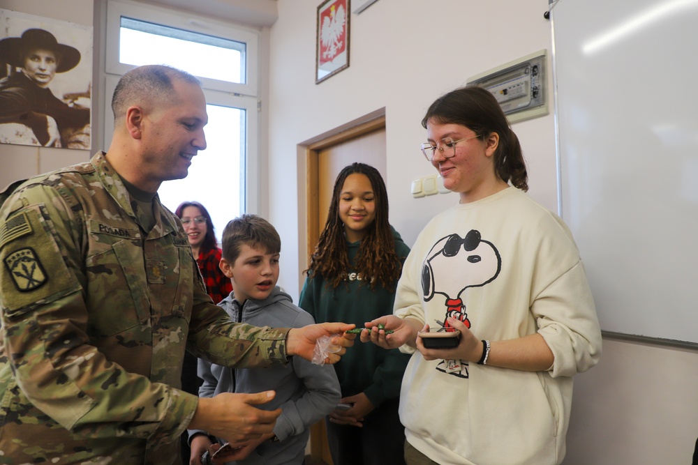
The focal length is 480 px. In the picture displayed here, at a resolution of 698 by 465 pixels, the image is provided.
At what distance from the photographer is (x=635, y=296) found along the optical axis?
154cm

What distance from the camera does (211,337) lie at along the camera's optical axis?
1396 millimetres

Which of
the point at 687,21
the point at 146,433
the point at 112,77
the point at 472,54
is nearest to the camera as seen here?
the point at 146,433

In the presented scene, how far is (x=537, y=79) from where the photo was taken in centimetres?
189

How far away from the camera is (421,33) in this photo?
8.43 ft

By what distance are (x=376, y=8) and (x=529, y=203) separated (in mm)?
2176

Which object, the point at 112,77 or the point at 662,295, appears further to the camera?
the point at 112,77

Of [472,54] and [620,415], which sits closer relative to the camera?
[620,415]

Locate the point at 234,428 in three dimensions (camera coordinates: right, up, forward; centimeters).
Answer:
(-25, -43, 105)

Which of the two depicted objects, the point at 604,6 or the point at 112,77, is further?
the point at 112,77

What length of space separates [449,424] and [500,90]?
4.73 ft

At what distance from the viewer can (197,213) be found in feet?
9.86

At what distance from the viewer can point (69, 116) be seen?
3406 mm

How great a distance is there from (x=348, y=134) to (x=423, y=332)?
2380 millimetres

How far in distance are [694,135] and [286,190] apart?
3014 mm

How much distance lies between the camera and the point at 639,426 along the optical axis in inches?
60.3

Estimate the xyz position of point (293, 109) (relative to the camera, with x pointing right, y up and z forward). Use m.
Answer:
(-0.45, 1.01, 3.94)

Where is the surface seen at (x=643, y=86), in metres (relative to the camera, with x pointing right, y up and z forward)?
(0.93, 0.46, 1.52)

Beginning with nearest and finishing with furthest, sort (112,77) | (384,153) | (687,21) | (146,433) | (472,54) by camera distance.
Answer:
(146,433) → (687,21) → (472,54) → (384,153) → (112,77)

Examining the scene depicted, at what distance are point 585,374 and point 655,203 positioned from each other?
0.63 meters

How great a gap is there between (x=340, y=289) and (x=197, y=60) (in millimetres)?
3097

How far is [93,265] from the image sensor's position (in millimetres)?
1043

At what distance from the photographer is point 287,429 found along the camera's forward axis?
1.51 m
